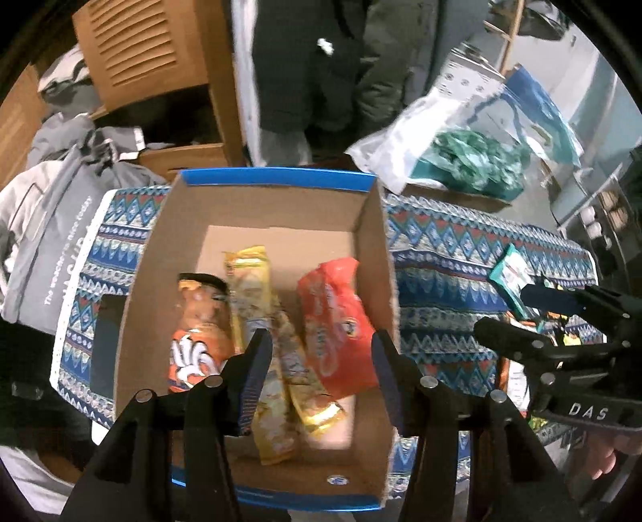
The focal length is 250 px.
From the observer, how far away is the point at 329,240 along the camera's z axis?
33.1 cm

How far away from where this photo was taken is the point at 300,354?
0.796 ft

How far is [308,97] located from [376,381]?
1.635 ft

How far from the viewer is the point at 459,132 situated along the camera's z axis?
388mm

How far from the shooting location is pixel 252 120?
0.510 metres

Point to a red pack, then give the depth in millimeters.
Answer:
(337,321), 208 millimeters

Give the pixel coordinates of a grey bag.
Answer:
(52, 241)

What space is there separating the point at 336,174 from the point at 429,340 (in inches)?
8.52

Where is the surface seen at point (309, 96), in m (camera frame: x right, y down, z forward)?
(-0.022, -0.350, 0.408)

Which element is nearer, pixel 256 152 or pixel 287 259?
pixel 287 259

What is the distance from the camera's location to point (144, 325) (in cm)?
19.1

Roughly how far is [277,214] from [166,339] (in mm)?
203

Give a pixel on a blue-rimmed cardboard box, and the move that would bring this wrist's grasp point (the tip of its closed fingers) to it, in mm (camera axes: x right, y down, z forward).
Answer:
(277,177), offset (-45, -133, 116)

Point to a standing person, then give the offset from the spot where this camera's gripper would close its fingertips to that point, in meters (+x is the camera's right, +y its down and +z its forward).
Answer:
(313, 60), offset (-0.012, -0.438, 0.217)

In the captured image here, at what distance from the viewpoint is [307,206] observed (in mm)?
290

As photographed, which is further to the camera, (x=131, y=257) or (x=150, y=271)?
(x=131, y=257)

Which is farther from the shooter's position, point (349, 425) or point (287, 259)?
point (287, 259)

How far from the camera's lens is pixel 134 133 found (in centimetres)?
56.4

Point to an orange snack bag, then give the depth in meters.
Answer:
(201, 333), 0.211 meters

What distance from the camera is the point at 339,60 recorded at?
0.350 m

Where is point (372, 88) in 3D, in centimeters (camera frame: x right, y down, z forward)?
(9.8, -34.0, 36.1)

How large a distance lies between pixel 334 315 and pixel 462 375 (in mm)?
200

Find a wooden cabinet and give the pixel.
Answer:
(153, 60)
